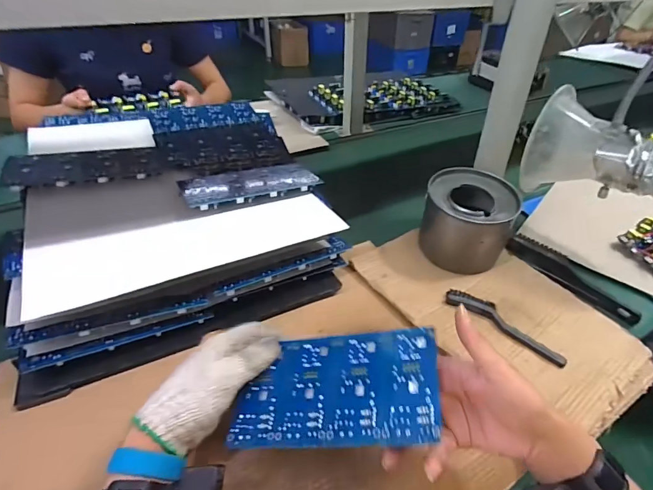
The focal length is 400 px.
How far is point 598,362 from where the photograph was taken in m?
0.486

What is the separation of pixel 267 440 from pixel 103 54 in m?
1.033

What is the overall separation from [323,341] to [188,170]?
1.276ft

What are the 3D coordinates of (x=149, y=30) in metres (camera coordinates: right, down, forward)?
(-0.435, -0.531, 1.043)

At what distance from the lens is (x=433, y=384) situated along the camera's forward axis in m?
0.335

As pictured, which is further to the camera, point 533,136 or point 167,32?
point 167,32

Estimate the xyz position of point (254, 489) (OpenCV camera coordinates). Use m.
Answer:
(-0.070, 0.242, 0.404)

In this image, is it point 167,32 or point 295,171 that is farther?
point 167,32

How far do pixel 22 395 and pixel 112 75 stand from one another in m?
0.841

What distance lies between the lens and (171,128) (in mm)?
750

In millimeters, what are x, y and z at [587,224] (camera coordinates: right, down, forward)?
(487, -39, 697)

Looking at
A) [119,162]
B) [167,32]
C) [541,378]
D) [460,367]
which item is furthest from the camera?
[167,32]

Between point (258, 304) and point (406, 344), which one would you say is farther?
point (258, 304)

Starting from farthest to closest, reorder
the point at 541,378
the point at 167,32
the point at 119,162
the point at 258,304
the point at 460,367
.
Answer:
1. the point at 167,32
2. the point at 119,162
3. the point at 258,304
4. the point at 541,378
5. the point at 460,367

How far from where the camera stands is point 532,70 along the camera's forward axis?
541 mm

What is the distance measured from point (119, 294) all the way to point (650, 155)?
0.706m

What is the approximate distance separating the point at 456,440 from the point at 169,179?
52.9cm

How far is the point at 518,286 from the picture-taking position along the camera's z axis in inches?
23.19

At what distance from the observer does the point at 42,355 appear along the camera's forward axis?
0.468 metres

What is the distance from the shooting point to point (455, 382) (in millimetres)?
347

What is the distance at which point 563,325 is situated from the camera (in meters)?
0.527

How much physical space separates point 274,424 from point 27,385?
30.1 centimetres

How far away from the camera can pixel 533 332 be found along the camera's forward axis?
527 millimetres
